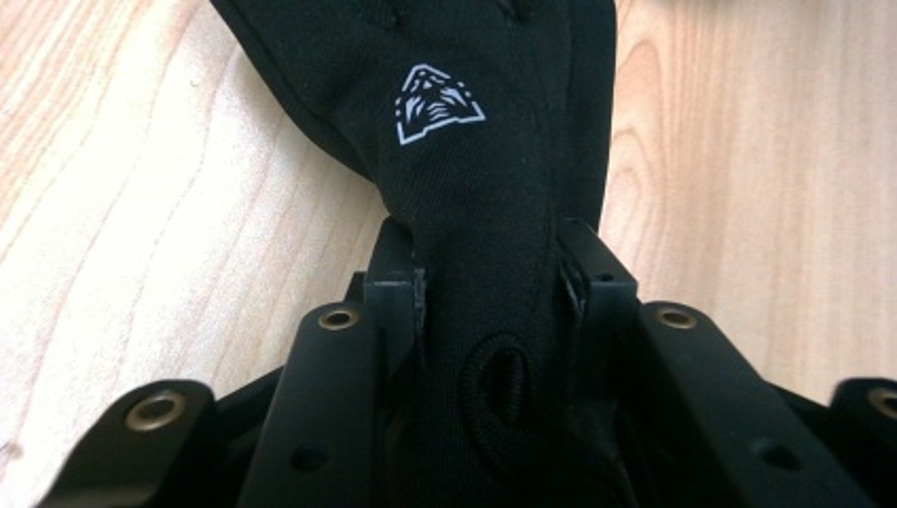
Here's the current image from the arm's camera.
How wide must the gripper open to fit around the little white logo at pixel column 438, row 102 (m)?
0.016
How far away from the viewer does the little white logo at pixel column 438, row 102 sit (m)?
0.095
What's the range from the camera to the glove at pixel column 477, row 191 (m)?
0.090
